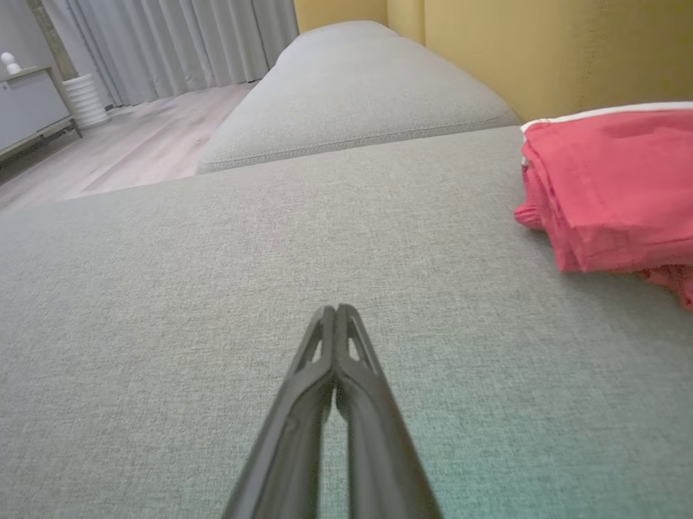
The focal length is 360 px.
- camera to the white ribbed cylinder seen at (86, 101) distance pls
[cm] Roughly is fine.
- I'd estimate 277cm.
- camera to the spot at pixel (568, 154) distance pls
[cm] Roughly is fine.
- I'd estimate 19cm.
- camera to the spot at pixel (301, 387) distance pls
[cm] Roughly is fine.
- I'd estimate 7cm.
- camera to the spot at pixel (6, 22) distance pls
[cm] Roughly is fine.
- I'd estimate 235cm.
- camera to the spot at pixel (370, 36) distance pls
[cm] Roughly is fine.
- I'd estimate 148cm.
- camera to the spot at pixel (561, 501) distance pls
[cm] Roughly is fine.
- I'd estimate 11cm.
